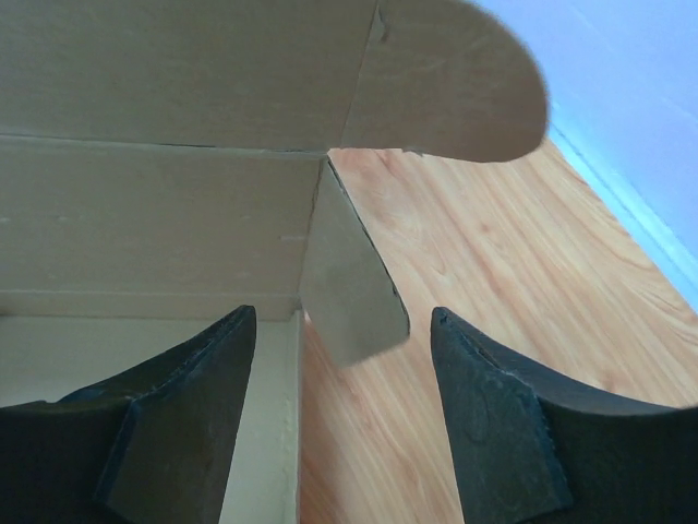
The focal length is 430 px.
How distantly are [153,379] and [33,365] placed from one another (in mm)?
320

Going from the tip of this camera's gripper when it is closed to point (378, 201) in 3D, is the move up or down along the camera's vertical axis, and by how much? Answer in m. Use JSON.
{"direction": "up", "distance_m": 0.071}

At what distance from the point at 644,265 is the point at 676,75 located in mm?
142

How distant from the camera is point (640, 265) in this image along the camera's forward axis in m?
0.337

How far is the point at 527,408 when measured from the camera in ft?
0.235

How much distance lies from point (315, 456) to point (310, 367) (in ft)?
0.217

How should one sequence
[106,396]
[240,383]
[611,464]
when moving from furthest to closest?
[240,383], [106,396], [611,464]

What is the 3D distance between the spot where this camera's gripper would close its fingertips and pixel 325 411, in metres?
0.205

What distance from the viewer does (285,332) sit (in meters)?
0.349

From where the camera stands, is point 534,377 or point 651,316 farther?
point 651,316

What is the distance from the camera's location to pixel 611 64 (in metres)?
0.310

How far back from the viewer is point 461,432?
11.2 cm

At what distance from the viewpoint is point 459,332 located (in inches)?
4.64

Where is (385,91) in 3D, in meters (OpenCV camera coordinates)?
(0.011, -0.046, 0.115)

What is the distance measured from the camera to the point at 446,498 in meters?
0.301

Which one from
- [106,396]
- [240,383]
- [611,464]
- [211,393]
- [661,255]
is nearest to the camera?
[611,464]

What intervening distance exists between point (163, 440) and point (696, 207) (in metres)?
0.373

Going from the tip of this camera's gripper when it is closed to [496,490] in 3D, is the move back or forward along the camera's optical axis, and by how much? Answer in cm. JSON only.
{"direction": "back", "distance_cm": 6.3}

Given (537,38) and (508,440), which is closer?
(508,440)

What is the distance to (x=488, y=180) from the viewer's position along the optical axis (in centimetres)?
37.5

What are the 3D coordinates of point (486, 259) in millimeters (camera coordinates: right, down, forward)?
(117, 0, 353)

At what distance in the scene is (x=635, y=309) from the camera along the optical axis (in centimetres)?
32.8

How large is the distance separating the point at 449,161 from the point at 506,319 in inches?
5.86

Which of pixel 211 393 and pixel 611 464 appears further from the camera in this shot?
pixel 211 393

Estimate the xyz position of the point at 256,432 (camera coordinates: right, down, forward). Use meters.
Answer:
(-0.069, 0.134, 0.327)

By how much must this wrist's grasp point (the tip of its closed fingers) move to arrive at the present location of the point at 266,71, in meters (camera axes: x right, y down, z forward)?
(-0.014, -0.068, -0.040)
